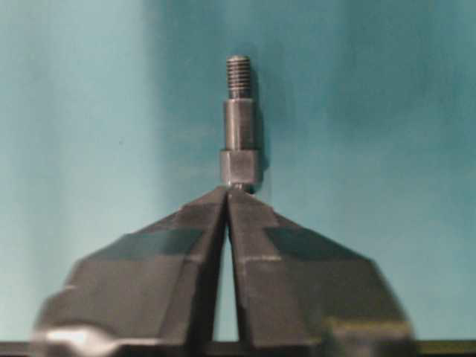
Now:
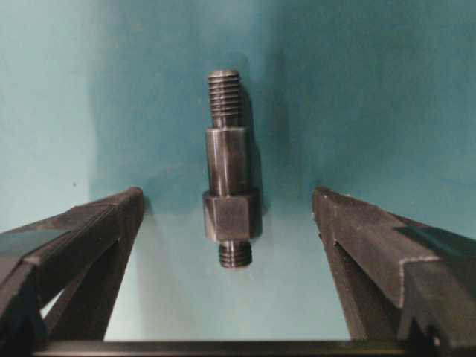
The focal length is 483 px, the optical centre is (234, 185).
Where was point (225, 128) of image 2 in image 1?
[238, 98]
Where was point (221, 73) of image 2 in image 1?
[236, 57]
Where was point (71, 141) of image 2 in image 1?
[121, 107]
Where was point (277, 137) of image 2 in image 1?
[276, 107]
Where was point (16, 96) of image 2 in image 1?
[82, 71]
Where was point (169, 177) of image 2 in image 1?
[194, 136]
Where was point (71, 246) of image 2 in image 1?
on the gripper
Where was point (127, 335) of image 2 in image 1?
hidden
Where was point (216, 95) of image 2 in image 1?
[232, 74]
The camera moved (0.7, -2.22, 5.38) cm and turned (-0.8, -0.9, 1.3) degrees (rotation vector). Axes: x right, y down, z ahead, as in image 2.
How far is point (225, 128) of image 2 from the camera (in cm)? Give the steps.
Match in image 1: (238, 98)
Lens distortion: small
Corrected for the turn = (238, 98) rotated by (0.8, 0.9, -1.3) degrees = (244, 91)
Shift in y = 91 − 128 = -37 px
Pixels from centre = 91 − 185 = -94 px
Depth = (focal length × move down − pixels from centre × move ahead) / shift = (483 × (-2.22) − (-94) × 5.38) / (-37) = (-1072.26 − (-505.72)) / (-37) = -566.54 / (-37) = 15.3 cm
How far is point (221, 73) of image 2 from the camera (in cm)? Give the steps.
Match in image 1: (236, 57)
Lens distortion: small
Corrected for the turn = (236, 57) rotated by (0.8, 0.9, -1.3) degrees = (241, 50)
Shift in y = 50 − 73 = -23 px
Pixels from centre = 50 − 185 = -135 px
Depth = (focal length × move down − pixels from centre × move ahead) / shift = (483 × (-2.22) − (-135) × 5.38) / (-23) = (-1072.26 − (-726.3)) / (-23) = -345.96 / (-23) = 15.0 cm
